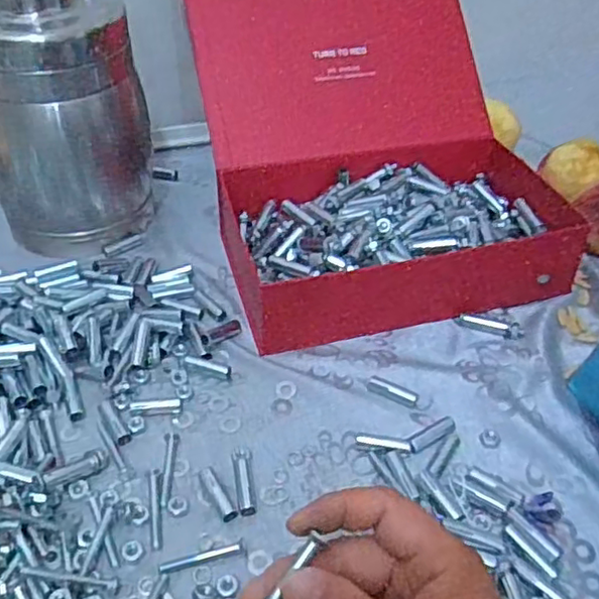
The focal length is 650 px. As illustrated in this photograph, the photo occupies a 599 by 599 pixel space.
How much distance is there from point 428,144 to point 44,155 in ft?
1.258

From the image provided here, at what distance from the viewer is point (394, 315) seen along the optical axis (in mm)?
572

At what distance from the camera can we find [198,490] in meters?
0.448

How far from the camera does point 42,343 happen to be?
20.63 inches

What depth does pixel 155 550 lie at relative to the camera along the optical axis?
16.46 inches

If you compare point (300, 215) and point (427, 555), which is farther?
point (300, 215)

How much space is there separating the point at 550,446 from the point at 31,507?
36.0cm

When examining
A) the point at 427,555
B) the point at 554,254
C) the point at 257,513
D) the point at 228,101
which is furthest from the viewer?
the point at 228,101

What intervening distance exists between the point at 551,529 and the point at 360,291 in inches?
9.03

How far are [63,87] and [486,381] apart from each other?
17.26 inches

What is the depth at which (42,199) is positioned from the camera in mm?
622

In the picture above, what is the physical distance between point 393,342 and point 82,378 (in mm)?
257

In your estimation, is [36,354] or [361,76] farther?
[361,76]

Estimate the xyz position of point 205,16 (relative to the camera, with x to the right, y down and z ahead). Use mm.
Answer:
(-94, -282, 641)

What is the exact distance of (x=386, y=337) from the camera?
1.866 ft

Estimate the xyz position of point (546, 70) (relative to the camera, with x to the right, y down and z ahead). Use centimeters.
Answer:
(41.0, -38.2, 107.6)

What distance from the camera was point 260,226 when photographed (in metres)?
0.637

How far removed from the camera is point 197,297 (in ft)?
1.942

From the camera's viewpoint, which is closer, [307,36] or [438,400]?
[438,400]

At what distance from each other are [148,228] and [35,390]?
233 mm

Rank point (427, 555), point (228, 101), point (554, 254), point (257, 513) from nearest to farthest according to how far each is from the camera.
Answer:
point (427, 555) → point (257, 513) → point (554, 254) → point (228, 101)

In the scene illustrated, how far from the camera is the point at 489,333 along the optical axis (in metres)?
0.571

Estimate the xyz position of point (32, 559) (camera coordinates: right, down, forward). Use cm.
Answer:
(-16.1, 15.6, 39.7)
